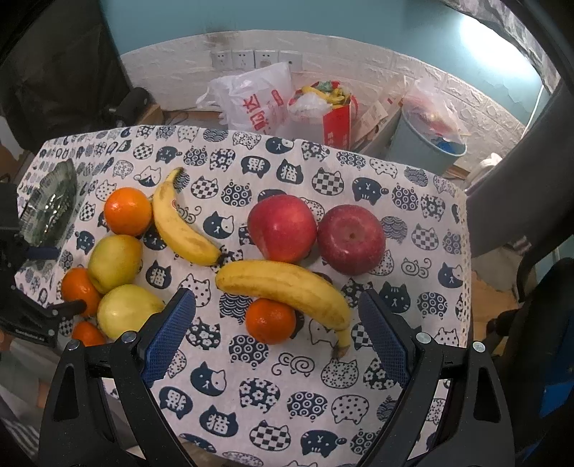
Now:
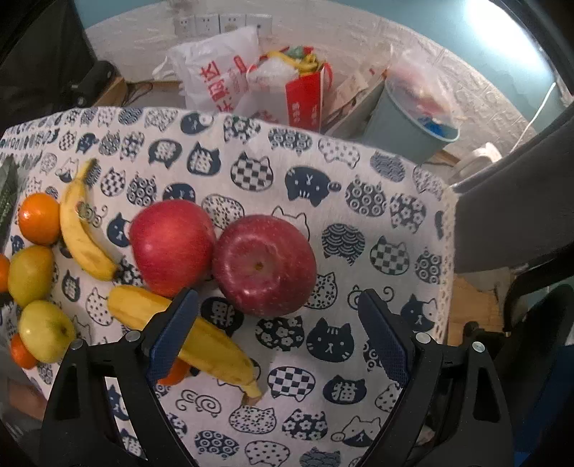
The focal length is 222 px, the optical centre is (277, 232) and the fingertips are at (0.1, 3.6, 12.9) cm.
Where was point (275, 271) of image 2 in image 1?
[365, 237]
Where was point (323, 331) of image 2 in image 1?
[388, 290]
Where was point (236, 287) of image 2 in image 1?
[340, 249]
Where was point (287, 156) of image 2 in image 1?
[352, 170]
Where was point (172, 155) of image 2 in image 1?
[262, 167]
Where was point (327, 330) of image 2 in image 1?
[390, 289]
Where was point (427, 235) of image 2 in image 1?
[448, 221]
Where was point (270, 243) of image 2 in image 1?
[360, 219]
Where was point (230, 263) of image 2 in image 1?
[334, 234]
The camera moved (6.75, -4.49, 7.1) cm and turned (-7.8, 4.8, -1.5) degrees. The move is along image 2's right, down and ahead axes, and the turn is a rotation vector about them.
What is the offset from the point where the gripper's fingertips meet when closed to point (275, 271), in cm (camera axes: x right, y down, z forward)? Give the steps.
Same point in image 1: (365, 237)
Lens distortion: too large to triangulate
Depth ~ 13.2 cm
Right of the camera = (x - centre x) * depth / focal length = (275 - 277) * 13.2 / 222 = -0.1 cm
Down from the camera = (y - centre y) * depth / focal length = (271 - 232) * 13.2 / 222 = 2.3 cm
From the fingertips = (right, down, depth) - fingertips = (-0.1, 2.3, 13.2) - (0.1, 3.6, 12.9) = (-0.2, -1.3, 0.3) cm
Between the fingers? maybe
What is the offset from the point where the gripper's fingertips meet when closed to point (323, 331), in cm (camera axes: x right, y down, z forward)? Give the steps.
Same point in image 1: (388, 290)
Lens distortion: significant, but it mostly cancels in the depth
Without the rotation = (388, 290) rotated by (7.8, -4.8, 1.5) degrees = (362, 260)
Parallax in y = 260 - 331 = -71 px
Pixels from centre = 260 - 232 = 28 px
Depth = (focal length * move down - pixels from centre * move ahead) / parallax = (222 * (-4.49) - 28 * 7.1) / (-71) = (-996.78 - 198.8) / (-71) = -1195.58 / (-71) = 16.8 cm
Right of the camera ~ 3.8 cm
Down from the camera ~ 8.2 cm
From the fingertips = (right, down, depth) - fingertips = (3.8, 8.2, 16.8) - (0.1, 3.6, 12.9) = (3.7, 4.6, 3.9) cm
Between the fingers? no
